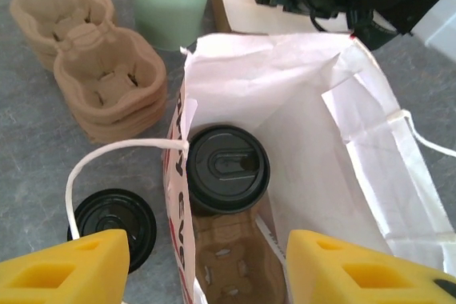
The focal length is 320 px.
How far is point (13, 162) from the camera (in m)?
0.388
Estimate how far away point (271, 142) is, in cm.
33.7
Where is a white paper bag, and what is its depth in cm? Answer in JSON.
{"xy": [311, 111], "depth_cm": 26.5}
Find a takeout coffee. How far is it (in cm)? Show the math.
Pixel: (227, 170)
Opposite edges: (228, 126), (228, 213)
Span in pixels = 213 - 126 = 87 px
Real span ≈ 8.4 cm
Distance from the camera = focal length × real span / span in pixels = 320 × 8.4 / 87 = 30.9 cm
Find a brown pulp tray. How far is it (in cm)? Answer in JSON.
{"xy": [243, 263], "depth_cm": 37.9}
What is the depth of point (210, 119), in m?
0.310
